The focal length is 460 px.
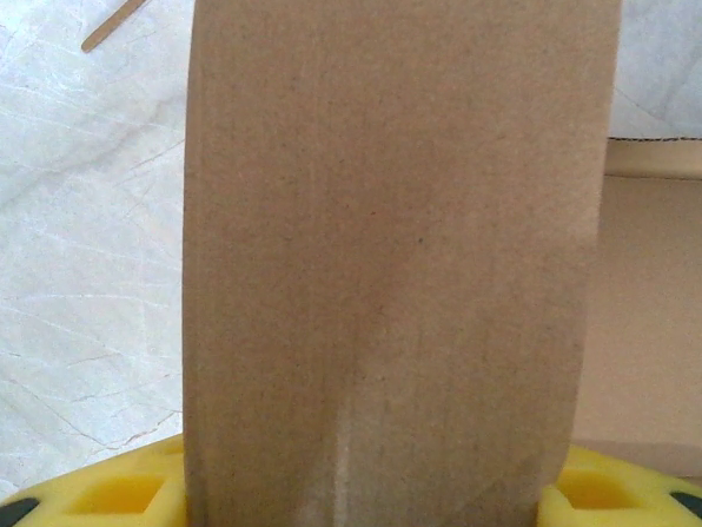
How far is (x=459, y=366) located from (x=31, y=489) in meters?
0.06

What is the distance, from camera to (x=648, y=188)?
8.11 inches

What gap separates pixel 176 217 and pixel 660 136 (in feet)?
0.72

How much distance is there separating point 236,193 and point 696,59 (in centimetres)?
23.8

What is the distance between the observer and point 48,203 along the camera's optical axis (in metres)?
0.20

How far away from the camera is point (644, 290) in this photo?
0.21 meters

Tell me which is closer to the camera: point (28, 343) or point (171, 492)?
point (171, 492)

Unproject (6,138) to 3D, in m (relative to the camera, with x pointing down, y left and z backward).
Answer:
(-0.054, 0.149, -0.198)

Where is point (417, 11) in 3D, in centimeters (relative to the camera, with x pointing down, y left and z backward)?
(-2.9, -0.8, -5.4)

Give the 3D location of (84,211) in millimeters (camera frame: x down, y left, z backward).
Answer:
(-23, 117, -201)

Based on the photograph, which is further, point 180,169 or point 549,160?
point 180,169

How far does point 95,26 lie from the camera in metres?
0.20

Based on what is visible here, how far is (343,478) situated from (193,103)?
5.1 centimetres

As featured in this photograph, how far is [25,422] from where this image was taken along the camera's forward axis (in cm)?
20.8

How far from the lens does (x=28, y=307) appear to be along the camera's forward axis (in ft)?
0.67

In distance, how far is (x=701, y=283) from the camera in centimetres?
21.0

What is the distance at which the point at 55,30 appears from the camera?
19.5cm

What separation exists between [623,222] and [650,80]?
6.4 cm

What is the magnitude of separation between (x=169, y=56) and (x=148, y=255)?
0.09 m

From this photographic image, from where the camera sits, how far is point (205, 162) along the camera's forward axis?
5.6 cm

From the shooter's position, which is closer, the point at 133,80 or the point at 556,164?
the point at 556,164
